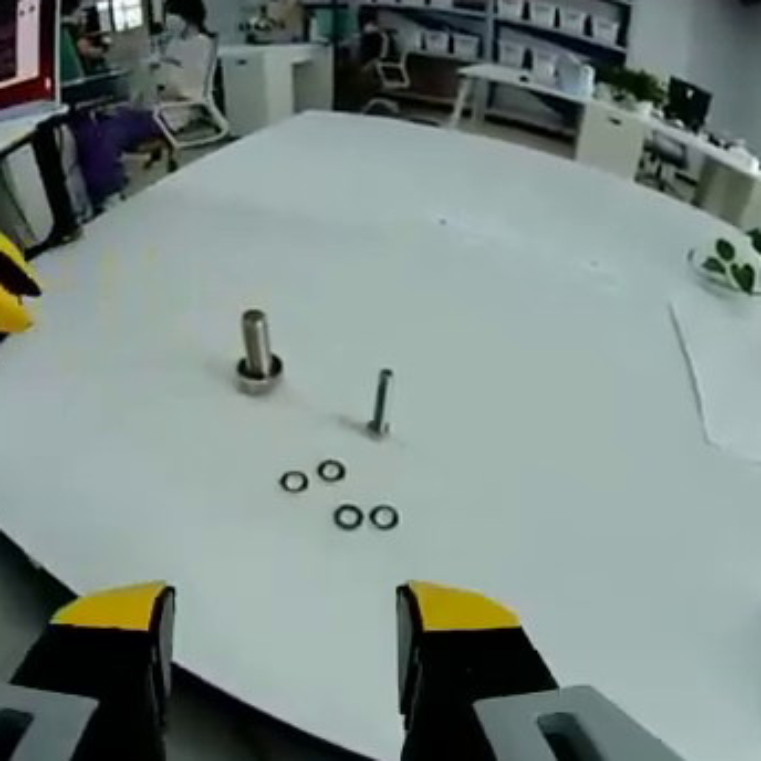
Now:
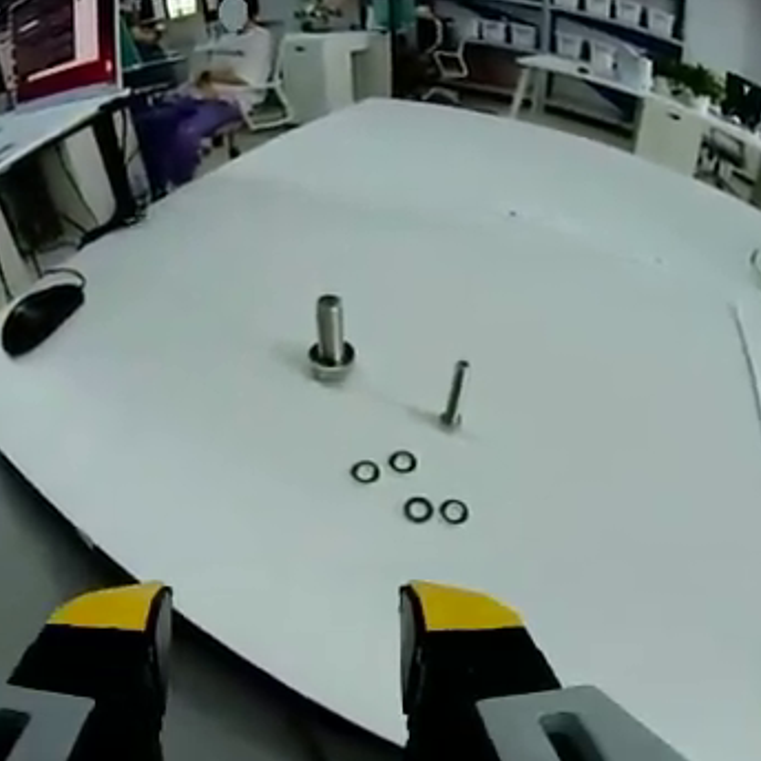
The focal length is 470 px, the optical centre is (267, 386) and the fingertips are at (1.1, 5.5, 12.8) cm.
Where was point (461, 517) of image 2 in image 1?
[391, 522]
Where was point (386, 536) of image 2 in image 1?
[317, 544]
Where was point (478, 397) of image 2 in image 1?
[406, 405]
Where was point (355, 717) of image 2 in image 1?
[307, 728]
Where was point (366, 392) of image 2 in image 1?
[293, 404]
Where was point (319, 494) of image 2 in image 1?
[249, 505]
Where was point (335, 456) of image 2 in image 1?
[264, 468]
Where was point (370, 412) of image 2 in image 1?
[298, 423]
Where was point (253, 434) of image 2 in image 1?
[183, 449]
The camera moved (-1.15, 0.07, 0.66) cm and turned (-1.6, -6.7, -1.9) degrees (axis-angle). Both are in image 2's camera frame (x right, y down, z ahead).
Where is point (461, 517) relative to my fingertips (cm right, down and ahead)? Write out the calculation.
In image 1: (391, 522)
Lens distortion: too large to triangulate
Depth ≈ 27.0 cm
Right of the camera ≈ 12.2 cm
Down from the camera ≈ 8.3 cm
From the fingertips = (right, down, depth) − fingertips = (12.2, 8.3, 27.0) − (1.1, 5.5, 12.8) = (11.1, 2.8, 14.2) cm
Between the fingers? no
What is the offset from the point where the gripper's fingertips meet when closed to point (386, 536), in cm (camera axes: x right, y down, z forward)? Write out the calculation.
In image 1: (317, 544)
Lens distortion: too large to triangulate
Depth ≈ 27.1 cm
Right of the camera ≈ 7.2 cm
Down from the camera ≈ 9.2 cm
From the fingertips = (right, down, depth) − fingertips = (7.2, 9.2, 27.1) − (1.1, 5.5, 12.8) = (6.1, 3.7, 14.3) cm
Between the fingers? no
